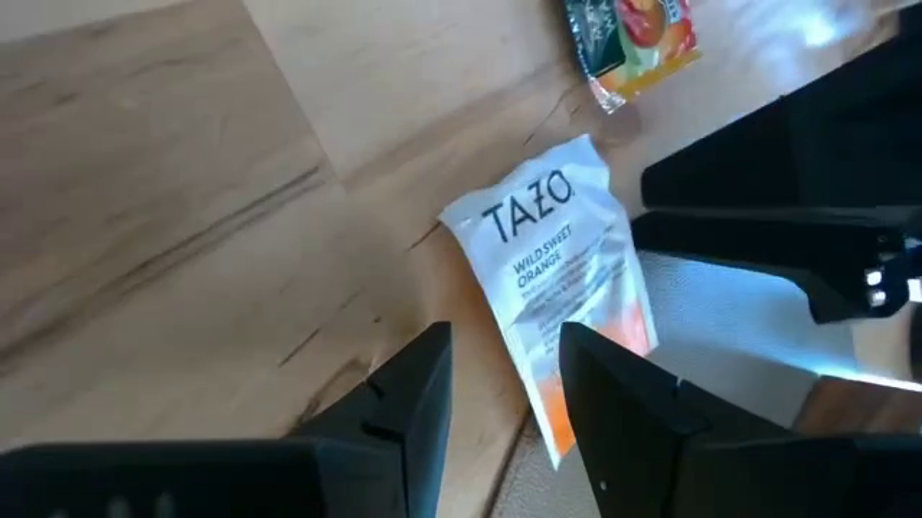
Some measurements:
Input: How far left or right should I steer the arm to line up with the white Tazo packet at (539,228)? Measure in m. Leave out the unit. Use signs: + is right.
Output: 0.009
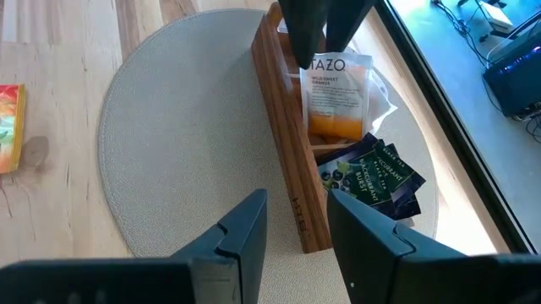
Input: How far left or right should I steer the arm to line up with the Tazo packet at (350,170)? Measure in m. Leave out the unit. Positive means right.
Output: 0.054
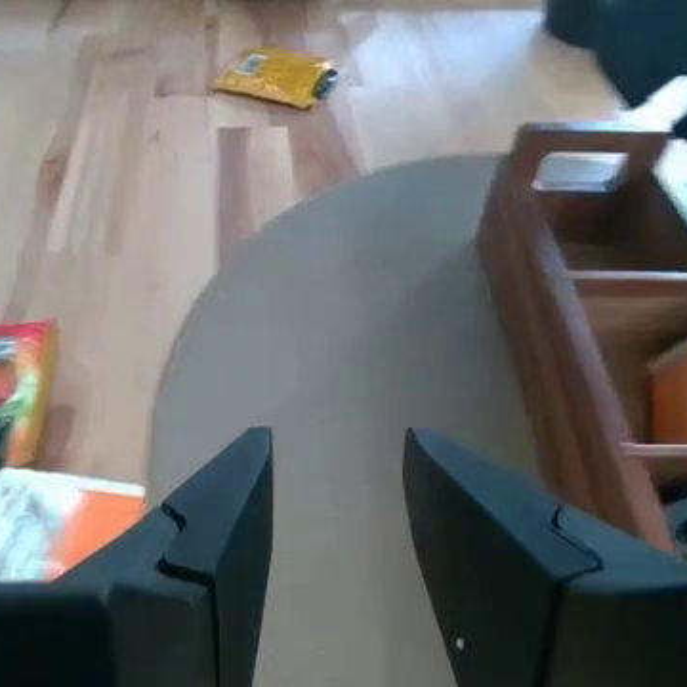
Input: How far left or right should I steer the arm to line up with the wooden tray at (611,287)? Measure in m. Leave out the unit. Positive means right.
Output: 0.115
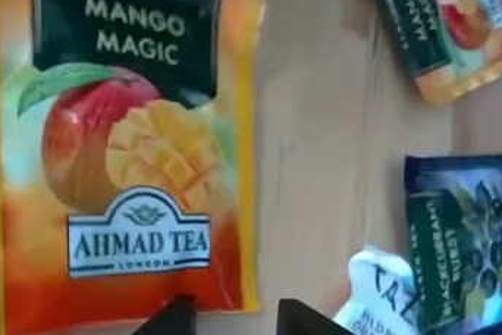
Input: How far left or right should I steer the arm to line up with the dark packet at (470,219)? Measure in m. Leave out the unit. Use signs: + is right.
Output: 0.080
